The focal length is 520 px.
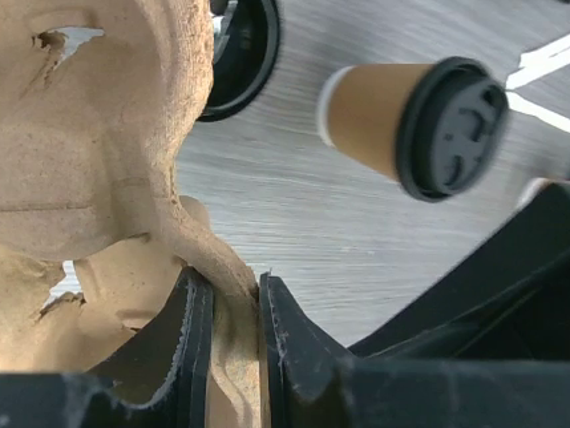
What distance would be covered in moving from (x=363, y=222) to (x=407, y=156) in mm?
148

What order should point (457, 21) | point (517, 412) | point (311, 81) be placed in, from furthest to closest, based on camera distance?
point (457, 21), point (311, 81), point (517, 412)

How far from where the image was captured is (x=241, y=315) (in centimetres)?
13.7

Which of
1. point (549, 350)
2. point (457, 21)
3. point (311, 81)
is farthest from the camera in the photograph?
point (457, 21)

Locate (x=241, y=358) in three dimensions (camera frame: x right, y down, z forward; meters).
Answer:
(-0.012, 0.040, 0.144)

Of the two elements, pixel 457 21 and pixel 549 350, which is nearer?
pixel 549 350

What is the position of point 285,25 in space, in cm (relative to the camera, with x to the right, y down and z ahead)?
(0.0, -11.9, 33.2)

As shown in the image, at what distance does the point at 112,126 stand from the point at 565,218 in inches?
5.36

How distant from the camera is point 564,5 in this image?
1.747 feet

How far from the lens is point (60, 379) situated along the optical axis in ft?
0.11

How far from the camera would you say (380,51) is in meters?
0.39

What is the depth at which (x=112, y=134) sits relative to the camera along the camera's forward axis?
119 millimetres

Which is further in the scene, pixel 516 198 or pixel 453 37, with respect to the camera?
pixel 516 198

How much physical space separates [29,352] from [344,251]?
310mm

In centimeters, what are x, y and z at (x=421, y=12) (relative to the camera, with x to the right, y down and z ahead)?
(10.5, -15.5, 40.8)

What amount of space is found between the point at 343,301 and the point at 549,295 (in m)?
0.30

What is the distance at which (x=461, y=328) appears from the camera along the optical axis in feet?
0.57

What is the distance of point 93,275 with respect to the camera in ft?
0.57

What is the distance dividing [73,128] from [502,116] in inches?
11.17

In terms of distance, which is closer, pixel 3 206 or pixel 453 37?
pixel 3 206

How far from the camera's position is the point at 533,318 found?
0.18 m

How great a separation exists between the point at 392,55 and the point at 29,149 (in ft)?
1.10

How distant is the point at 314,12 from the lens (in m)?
0.34
